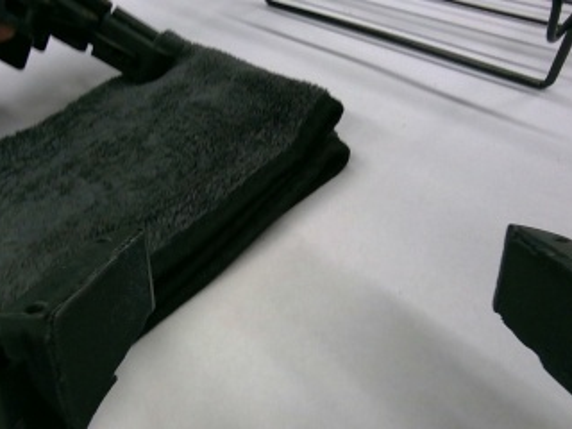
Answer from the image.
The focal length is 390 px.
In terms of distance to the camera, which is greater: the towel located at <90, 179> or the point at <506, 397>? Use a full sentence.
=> Measured from the camera, the farther of the towel located at <90, 179> and the point at <506, 397> is the towel located at <90, 179>.
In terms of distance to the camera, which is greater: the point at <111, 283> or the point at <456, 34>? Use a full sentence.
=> Measured from the camera, the farther of the point at <111, 283> and the point at <456, 34> is the point at <456, 34>.
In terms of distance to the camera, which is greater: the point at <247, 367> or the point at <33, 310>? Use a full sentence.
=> Measured from the camera, the farther of the point at <247, 367> and the point at <33, 310> is the point at <247, 367>.
